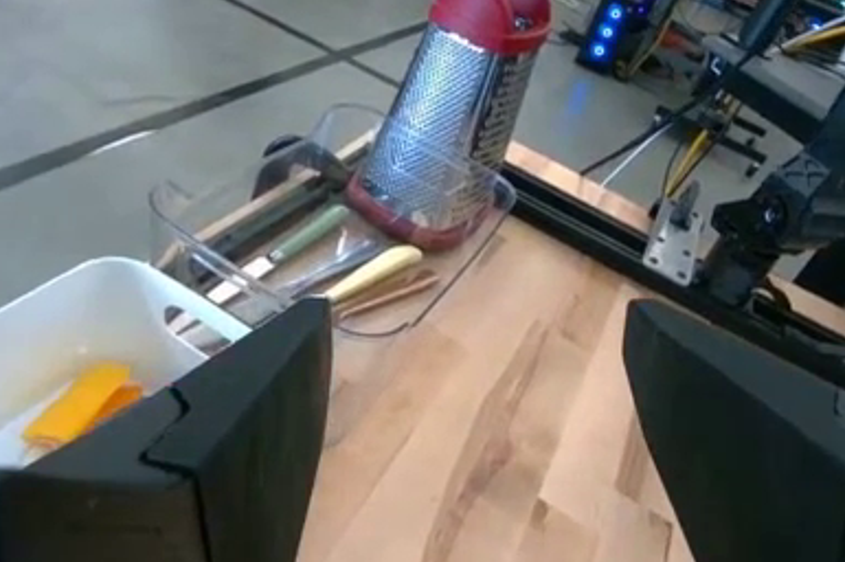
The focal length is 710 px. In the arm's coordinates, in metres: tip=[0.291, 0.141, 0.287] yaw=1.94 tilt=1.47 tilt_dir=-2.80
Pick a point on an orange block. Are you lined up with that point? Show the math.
Orange block: at (69, 400)
Where the gripper would land if lowered vertically: below the image
Offset right in the image ≈ -0.133 m
Offset up in the image ≈ 0.209 m
Image right, in the arm's axes = (cos(yaw), sin(yaw)) = (cos(1.94), sin(1.94)) = (-0.361, 0.933)
Image up, in the arm's axes = (-sin(yaw), cos(yaw)) = (-0.933, -0.361)
Move = offset right · image right + offset up · image up = -0.133 · (-0.361, 0.933) + 0.209 · (-0.933, -0.361) = (-0.147, -0.200) m
Target = tip + move = (0.291, 0.141) + (-0.147, -0.200) = (0.144, -0.059) m
Distance to move = √((-0.147)² + (-0.200)²) = 0.248 m
Lined up (within 0.02 m)? 0.248 ≥ 0.02, so no
